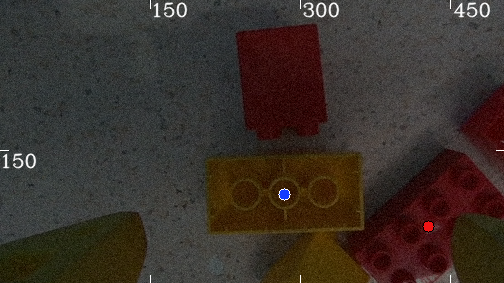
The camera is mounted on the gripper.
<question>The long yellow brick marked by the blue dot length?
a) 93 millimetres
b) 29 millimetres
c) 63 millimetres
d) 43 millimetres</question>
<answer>c</answer>
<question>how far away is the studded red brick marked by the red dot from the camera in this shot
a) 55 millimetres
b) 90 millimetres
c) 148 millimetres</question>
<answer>c</answer>
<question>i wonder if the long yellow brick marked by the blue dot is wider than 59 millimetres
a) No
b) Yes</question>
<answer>a</answer>
